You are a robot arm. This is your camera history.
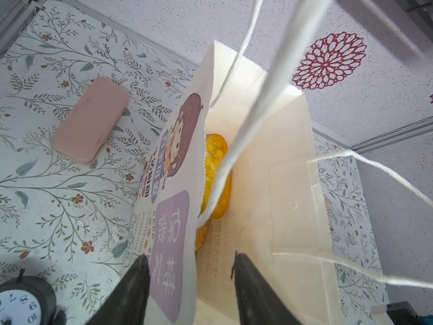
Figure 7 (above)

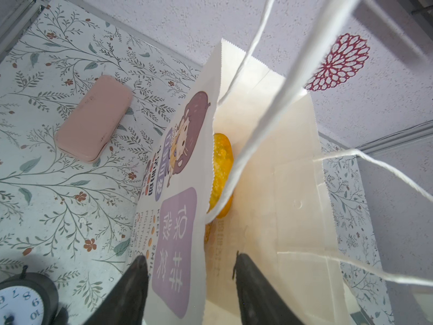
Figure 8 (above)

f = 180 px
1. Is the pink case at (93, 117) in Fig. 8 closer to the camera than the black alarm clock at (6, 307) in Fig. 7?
no
